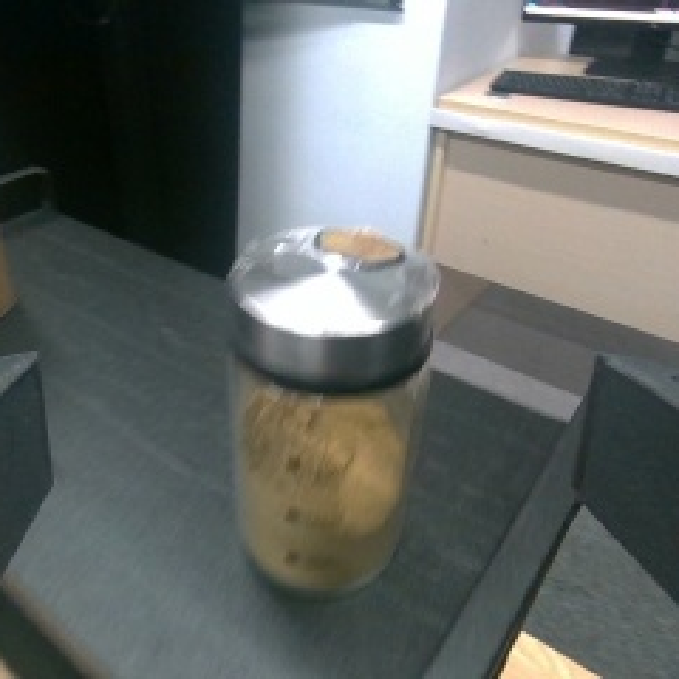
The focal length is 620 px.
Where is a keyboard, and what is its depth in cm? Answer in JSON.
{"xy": [595, 91], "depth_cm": 140.8}
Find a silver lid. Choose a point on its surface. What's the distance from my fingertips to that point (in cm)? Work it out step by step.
Where the fingertips would meet: at (305, 375), depth: about 11.2 cm
Silver lid: at (335, 289), depth: about 16.0 cm
Ahead = object depth - fingertip depth = 16.0 - 11.2 = 4.8 cm
Right of the fingertips: about 1.2 cm
Down from the fingertips: about -1.9 cm
Distance = sqrt(ahead^2 + right^2 + down^2) = sqrt(4.8^2 + 1.2^2 + (-1.9)^2) = 5.3 cm
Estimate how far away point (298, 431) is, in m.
0.168
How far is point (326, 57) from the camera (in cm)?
163.8
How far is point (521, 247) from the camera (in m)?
1.566
